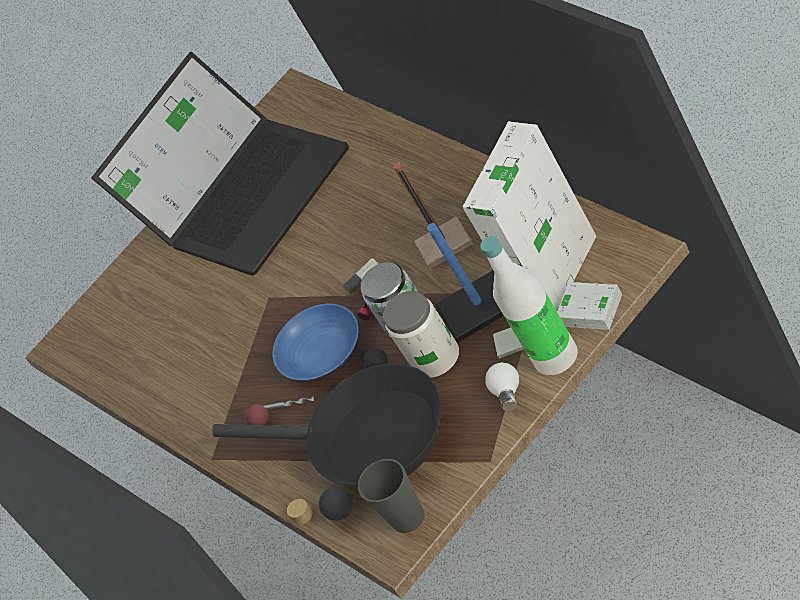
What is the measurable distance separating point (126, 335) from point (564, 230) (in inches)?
34.41

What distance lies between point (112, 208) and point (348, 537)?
1991 mm

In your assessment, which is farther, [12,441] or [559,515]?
[559,515]

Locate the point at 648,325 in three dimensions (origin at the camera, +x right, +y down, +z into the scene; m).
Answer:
(0.474, 0.049, 4.751)

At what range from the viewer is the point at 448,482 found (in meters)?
3.98

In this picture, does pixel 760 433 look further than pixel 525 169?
Yes

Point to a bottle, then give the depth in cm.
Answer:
(529,312), 391.4 cm

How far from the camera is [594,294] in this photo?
4.07m

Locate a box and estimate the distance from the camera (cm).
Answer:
(531, 209), 399.4 cm

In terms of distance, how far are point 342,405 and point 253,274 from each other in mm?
403

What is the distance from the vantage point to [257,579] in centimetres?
495.4

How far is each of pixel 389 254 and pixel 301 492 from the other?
1.609 feet

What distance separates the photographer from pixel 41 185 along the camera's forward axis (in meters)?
5.95

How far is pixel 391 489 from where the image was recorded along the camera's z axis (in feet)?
12.99

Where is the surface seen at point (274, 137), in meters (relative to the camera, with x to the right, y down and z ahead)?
(-0.233, -0.302, 4.627)

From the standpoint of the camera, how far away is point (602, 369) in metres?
4.93

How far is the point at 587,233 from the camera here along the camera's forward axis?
13.621 feet

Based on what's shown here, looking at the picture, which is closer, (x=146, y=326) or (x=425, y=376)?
(x=425, y=376)

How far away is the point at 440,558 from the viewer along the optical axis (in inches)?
189.26
